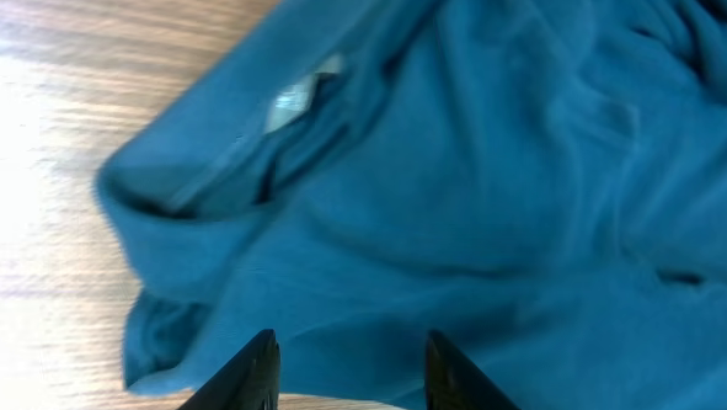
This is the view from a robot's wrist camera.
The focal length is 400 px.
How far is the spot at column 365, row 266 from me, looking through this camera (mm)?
Its depth is about 208 millimetres.
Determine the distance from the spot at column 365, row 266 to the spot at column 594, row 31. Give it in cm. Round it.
Just about 20 centimetres.
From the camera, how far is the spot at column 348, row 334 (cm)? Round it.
It's 21 centimetres away.
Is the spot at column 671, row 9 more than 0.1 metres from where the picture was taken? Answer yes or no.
Yes
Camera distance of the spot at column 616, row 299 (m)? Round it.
0.28 metres.
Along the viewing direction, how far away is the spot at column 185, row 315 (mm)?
Somewhere near 182 millimetres.
